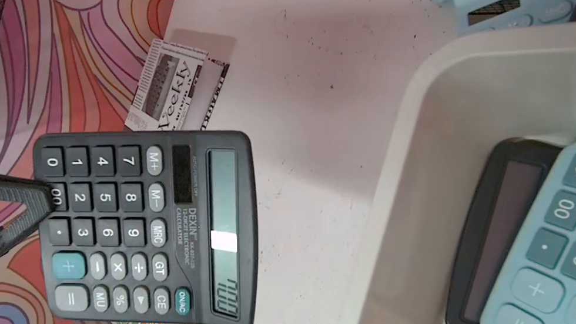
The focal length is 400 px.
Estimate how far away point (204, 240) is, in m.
0.258
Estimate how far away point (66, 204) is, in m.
0.268
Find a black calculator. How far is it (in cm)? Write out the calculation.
Pixel: (150, 227)
Opposite edges: (40, 232), (256, 232)
Size in pixels = 256 − 40 = 216 px
True size ≈ 14.9 cm
Depth = focal length × true size ÷ size in pixels = 400 × 14.9 ÷ 216 = 27.6 cm
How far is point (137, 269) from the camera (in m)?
0.266
